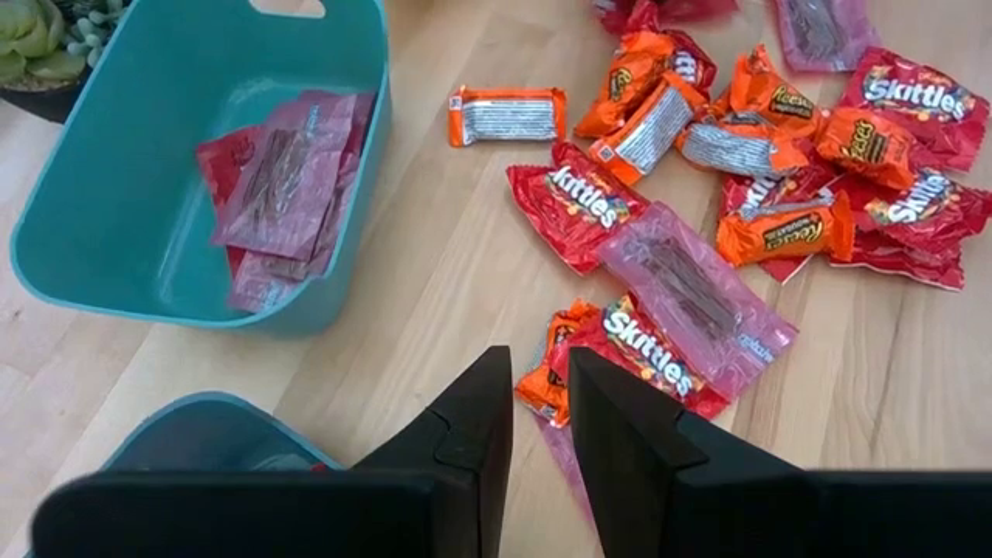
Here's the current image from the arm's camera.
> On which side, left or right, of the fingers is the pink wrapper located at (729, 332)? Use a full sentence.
The lateral correction needed for the pink wrapper located at (729, 332) is to the right.
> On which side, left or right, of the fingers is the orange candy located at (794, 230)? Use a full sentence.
The lateral correction needed for the orange candy located at (794, 230) is to the right.
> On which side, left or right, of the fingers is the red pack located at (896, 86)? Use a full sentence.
The lateral correction needed for the red pack located at (896, 86) is to the right.
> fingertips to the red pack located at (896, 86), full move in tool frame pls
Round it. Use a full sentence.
Measured from the fingertips in the gripper's frame, the red pack located at (896, 86) lies 25 cm right, 7 cm up and 25 cm forward.
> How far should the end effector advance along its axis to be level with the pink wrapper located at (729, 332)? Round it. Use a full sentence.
For the fingertips to be even with the pink wrapper located at (729, 332), the arm must advance 16 cm.
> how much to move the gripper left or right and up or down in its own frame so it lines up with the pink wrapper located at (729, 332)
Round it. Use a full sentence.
In the tool frame, pointing the fingers straight at the pink wrapper located at (729, 332) calls for a shift of 12 cm right and 7 cm down.
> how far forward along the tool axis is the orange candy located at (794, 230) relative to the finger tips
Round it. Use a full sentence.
Along where the gripper points, the separation between its tips and the orange candy located at (794, 230) is 18 cm.
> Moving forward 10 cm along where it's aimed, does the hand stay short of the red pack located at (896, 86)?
yes
